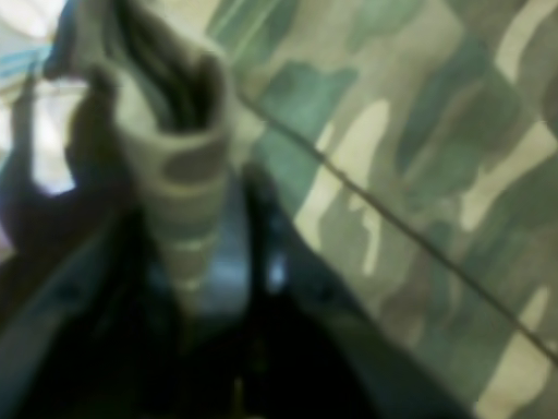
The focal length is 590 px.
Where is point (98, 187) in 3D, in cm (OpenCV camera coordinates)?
(-3.8, -0.5, 12.0)

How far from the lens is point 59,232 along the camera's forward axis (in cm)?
11.6

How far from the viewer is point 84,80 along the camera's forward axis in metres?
0.119

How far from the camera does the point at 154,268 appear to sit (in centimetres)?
9.1

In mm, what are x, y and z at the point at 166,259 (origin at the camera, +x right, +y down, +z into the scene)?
(-18, 8, 91)

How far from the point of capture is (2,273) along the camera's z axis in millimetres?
111

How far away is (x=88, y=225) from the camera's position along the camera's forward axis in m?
0.119

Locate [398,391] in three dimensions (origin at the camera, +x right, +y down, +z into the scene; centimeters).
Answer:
(1.4, 2.1, 7.0)

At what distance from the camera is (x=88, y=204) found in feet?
0.390

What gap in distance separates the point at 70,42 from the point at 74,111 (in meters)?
0.014

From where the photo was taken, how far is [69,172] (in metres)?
0.117

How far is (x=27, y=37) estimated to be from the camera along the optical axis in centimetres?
11.4

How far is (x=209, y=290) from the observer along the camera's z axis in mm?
93
